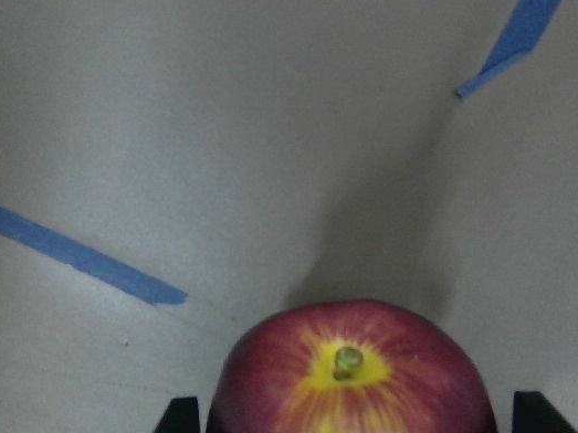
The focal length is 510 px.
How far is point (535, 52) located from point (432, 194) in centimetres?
4.8

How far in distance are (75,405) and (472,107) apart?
176 mm

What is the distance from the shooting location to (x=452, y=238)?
0.155 m

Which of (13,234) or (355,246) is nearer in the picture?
(355,246)

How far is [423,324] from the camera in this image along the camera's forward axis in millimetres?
135

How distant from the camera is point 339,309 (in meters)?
0.136

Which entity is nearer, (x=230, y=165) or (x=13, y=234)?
(x=230, y=165)

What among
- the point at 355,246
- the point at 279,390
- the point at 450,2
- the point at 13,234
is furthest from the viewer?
the point at 13,234

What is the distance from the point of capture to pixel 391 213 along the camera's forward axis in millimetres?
156

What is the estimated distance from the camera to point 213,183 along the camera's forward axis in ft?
0.538

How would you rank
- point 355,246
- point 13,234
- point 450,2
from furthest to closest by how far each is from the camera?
1. point 13,234
2. point 355,246
3. point 450,2

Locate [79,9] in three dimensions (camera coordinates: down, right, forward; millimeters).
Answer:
(-62, -63, 157)

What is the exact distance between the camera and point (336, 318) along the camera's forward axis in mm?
132

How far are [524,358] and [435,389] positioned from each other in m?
0.063

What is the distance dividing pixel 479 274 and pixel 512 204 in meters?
0.024

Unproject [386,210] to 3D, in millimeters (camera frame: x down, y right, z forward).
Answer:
(-2, 30, 156)

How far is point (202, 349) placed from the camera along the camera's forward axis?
18.1 centimetres

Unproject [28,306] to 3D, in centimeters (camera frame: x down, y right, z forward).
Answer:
(3.2, -9.4, 18.9)

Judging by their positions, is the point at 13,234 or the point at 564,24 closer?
the point at 564,24

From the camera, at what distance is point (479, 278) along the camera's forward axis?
157mm

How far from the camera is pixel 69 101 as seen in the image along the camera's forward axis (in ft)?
0.542

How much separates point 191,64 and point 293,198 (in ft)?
0.165

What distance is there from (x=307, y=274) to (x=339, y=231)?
0.018 metres
